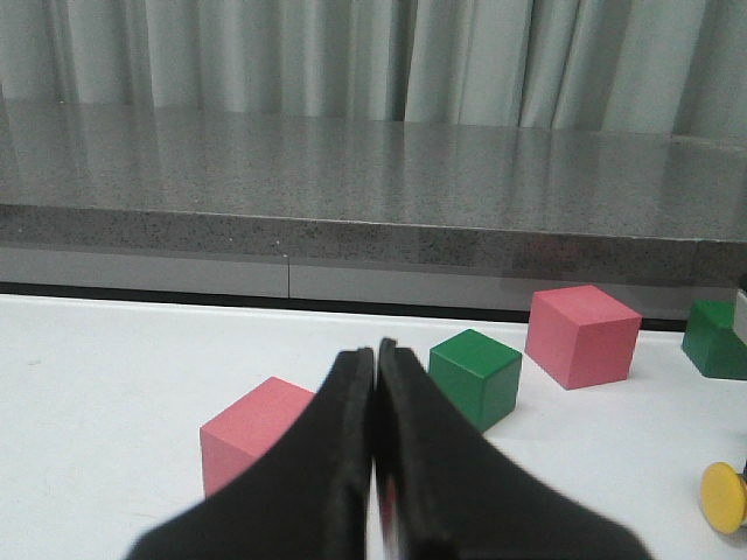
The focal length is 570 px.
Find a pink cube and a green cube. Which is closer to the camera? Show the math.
Pink cube: at (263, 436), depth ≈ 30.3 cm
Green cube: at (474, 376), depth ≈ 39.0 cm
Depths: 30.3 < 39.0
Closer to the camera: pink cube
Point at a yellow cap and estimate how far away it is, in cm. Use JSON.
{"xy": [724, 495], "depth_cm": 33.1}
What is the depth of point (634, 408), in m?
0.441
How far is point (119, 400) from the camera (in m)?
0.428
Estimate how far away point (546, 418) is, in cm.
42.7
